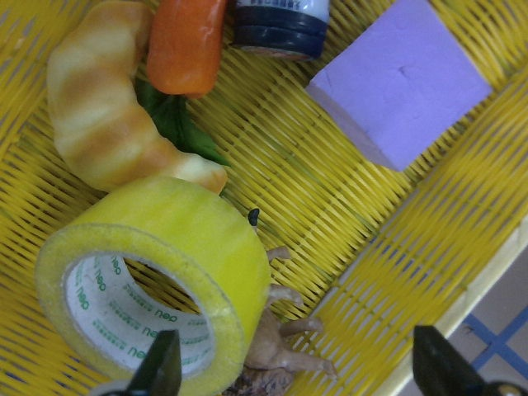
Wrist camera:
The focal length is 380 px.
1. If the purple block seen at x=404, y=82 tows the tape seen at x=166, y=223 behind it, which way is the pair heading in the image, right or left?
Right.
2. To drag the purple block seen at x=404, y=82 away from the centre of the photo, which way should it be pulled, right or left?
Right.
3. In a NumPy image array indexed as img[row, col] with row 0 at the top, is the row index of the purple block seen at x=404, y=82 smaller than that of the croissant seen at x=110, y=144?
Yes.
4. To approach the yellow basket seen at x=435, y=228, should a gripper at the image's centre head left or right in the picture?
Right.
